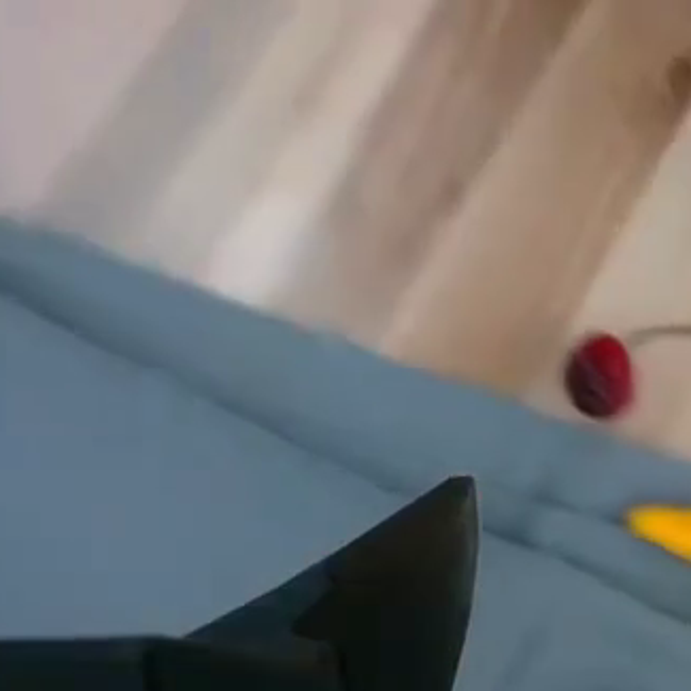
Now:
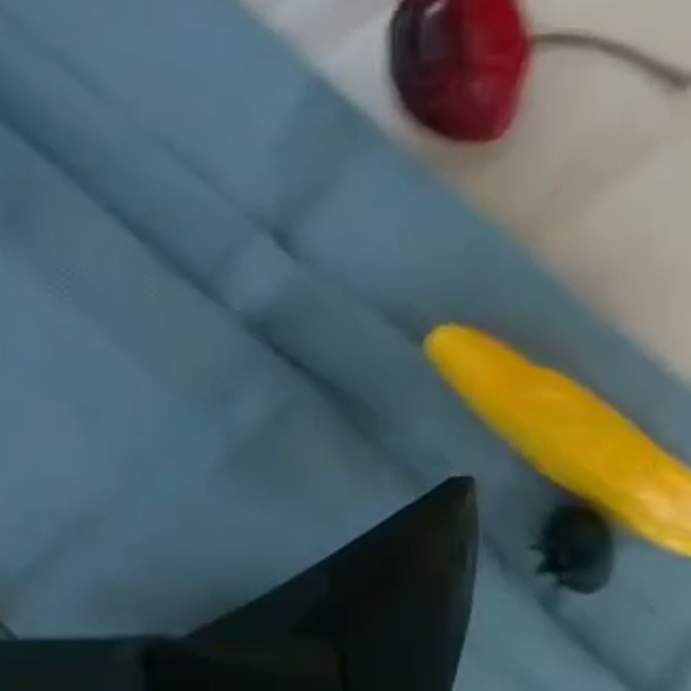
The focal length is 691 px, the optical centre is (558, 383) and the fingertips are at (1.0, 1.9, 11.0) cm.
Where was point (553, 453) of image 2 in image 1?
out of view
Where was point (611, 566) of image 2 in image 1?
out of view
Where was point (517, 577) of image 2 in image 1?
out of view
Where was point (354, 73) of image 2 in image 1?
[549, 403]
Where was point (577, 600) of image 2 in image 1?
out of view
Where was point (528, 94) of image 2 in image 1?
[633, 375]
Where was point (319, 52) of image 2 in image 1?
[523, 397]
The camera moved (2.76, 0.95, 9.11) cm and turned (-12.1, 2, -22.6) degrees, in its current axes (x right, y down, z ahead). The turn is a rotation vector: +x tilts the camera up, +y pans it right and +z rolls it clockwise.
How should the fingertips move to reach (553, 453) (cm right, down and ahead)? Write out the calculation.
Same point in image 1: out of view, so can't triangulate
Depth by eye: about 11.5 cm
Right of the camera = (x - centre x) * depth / focal length = (553 - 558) * 11.5 / 691 = -0.1 cm
Down from the camera = (y - centre y) * depth / focal length = (453 - 383) * 11.5 / 691 = 1.2 cm
From the fingertips = (right, down, depth) - fingertips = (-0.1, 1.2, 11.5) - (1.0, 1.9, 11.0) = (-1.1, -0.7, 0.5) cm
Between the fingers? maybe
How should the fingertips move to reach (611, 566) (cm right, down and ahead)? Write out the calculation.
Same point in image 1: out of view, so can't triangulate
Depth by eye: about 12.9 cm
Right of the camera = (x - centre x) * depth / focal length = (611 - 558) * 12.9 / 691 = 1.0 cm
Down from the camera = (y - centre y) * depth / focal length = (566 - 383) * 12.9 / 691 = 3.4 cm
From the fingertips = (right, down, depth) - fingertips = (1.0, 3.4, 12.9) - (1.0, 1.9, 11.0) = (0.0, 1.5, 1.9) cm
Between the fingers? no
